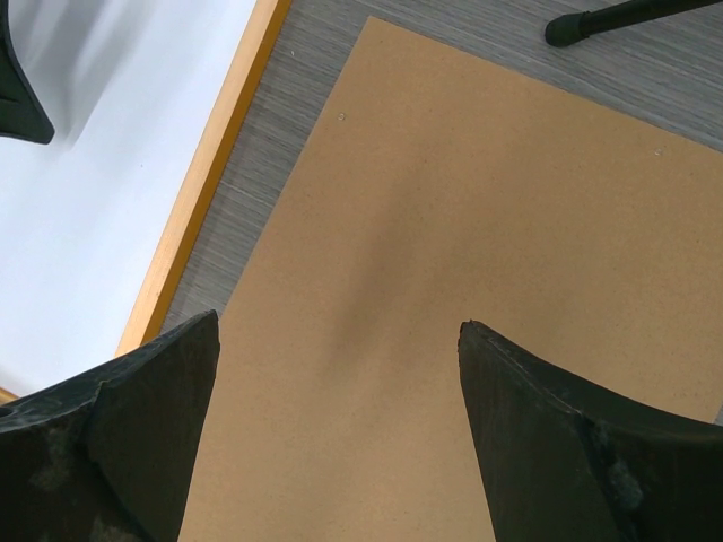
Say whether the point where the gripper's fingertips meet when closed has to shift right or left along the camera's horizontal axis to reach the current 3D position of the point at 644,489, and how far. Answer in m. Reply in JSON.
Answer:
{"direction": "right", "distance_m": 0.042}

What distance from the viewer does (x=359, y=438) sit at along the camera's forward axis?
317 millimetres

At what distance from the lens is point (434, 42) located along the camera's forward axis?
0.333m

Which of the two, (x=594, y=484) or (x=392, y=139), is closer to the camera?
(x=594, y=484)

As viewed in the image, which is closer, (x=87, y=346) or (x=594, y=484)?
(x=594, y=484)

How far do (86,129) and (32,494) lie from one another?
0.360 metres

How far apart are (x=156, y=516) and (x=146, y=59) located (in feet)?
1.133

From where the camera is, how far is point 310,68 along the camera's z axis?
0.343 metres

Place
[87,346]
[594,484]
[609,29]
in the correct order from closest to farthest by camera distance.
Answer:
[594,484]
[609,29]
[87,346]

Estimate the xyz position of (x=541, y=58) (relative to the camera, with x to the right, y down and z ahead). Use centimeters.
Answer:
(11.9, -14.2, 32.8)

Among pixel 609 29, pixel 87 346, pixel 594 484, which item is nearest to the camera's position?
pixel 594 484

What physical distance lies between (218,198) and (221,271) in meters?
0.052

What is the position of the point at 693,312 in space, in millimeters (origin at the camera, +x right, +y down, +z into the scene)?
(203, 25, 304)

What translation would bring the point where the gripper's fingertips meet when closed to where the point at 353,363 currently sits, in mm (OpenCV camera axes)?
(3, 43, 172)

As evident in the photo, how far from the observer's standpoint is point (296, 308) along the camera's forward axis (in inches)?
12.91

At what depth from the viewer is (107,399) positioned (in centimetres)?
8.2

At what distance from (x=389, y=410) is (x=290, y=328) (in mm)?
84

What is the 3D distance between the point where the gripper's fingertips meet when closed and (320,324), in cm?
17.8

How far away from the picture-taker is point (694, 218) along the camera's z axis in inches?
12.14

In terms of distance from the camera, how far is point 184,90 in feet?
1.138

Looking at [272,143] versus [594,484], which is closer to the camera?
[594,484]

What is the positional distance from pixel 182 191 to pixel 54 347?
0.149 meters

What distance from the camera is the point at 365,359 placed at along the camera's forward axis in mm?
321

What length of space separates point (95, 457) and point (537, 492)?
7.7 cm

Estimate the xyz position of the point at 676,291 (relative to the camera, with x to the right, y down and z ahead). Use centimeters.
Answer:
(19.4, 1.3, 30.6)

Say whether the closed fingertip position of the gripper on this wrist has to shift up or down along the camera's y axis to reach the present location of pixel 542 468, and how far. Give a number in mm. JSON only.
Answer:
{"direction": "down", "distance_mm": 18}

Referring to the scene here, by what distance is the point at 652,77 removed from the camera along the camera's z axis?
319 millimetres
